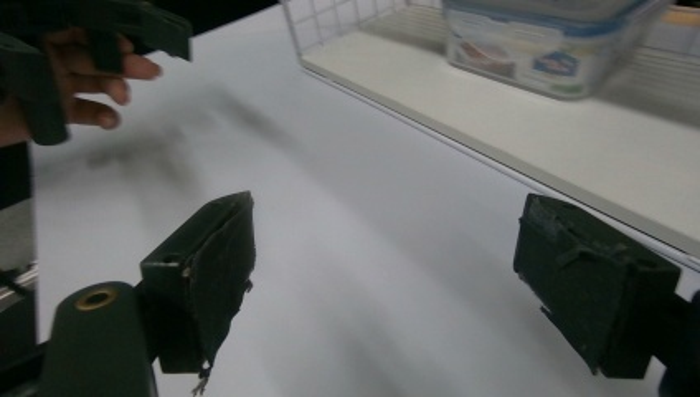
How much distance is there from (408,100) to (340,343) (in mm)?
181

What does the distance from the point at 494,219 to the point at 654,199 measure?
7.1 cm

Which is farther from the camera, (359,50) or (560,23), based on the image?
(359,50)

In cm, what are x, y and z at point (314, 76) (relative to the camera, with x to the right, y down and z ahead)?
(-3.4, -11.9, 35.4)

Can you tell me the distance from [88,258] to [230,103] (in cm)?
18.5

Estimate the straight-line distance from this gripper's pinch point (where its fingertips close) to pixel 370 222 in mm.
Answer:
95

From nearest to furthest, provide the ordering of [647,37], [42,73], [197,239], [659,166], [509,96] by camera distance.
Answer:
[197,239]
[42,73]
[659,166]
[509,96]
[647,37]

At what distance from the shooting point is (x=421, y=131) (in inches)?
10.19

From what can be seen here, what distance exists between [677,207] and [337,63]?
26.9 centimetres

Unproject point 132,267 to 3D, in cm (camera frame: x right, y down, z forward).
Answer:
(-12.9, 4.1, 21.3)

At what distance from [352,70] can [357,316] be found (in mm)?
228

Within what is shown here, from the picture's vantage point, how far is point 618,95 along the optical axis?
0.227 m

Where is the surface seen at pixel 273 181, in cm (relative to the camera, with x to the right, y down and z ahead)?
(-5.3, -1.2, 25.0)

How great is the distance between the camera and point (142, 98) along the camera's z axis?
0.392 meters

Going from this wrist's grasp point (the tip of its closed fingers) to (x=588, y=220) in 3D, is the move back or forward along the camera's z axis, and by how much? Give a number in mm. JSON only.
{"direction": "back", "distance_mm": 35}

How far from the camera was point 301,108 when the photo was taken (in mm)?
316

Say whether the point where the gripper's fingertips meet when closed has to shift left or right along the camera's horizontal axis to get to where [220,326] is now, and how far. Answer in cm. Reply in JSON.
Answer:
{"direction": "left", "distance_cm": 3.5}

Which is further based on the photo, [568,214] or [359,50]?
[359,50]

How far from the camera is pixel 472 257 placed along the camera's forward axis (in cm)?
17.8

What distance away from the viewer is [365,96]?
301 millimetres

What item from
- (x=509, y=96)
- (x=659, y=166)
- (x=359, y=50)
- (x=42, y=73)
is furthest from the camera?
(x=359, y=50)

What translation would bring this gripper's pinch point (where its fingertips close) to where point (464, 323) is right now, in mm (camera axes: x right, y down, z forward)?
(41, 48, 43)

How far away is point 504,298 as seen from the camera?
16.0 cm

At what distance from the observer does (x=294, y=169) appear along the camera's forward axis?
0.255 metres

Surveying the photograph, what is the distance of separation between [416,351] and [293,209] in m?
0.114

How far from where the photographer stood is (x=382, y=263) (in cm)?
18.5

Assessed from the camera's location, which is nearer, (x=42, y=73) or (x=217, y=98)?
(x=42, y=73)
